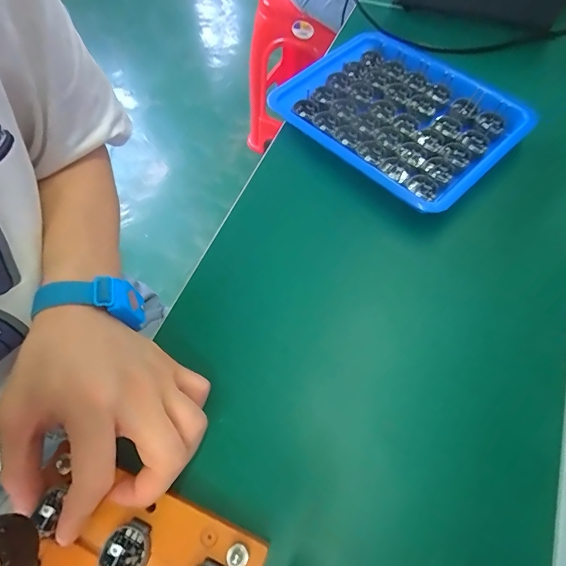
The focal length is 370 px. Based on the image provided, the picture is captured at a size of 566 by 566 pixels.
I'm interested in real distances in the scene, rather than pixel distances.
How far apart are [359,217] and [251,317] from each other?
334 mm

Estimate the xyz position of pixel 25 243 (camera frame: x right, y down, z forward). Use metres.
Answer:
(-0.200, -0.031, 0.285)

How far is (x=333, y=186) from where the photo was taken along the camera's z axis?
40.9cm

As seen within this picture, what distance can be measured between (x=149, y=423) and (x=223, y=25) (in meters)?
2.092

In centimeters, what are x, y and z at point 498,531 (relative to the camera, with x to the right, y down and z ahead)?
(28.7, 33.1, 49.1)

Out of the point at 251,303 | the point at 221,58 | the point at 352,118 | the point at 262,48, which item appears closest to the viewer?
the point at 352,118

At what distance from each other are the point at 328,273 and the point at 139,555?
0.405 meters

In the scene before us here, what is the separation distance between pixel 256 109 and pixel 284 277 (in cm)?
83.4

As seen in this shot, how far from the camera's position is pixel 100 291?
10.13 inches

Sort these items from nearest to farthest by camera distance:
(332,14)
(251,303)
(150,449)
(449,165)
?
(150,449) → (449,165) → (251,303) → (332,14)

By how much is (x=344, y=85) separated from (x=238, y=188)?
36.61 inches

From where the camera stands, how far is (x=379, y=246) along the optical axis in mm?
439

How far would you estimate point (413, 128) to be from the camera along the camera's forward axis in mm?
367

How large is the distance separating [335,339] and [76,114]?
0.462 meters

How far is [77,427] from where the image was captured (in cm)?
19.6

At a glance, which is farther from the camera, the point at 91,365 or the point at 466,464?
the point at 466,464

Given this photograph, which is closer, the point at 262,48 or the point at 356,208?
the point at 356,208

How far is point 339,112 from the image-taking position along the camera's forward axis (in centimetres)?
37.7

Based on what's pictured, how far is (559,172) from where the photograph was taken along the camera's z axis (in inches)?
12.71

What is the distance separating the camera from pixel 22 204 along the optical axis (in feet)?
0.905

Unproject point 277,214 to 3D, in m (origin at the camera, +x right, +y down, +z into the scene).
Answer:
(-0.008, -0.100, 0.536)

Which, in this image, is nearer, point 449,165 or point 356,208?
point 449,165

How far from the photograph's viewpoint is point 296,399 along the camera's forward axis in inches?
26.53
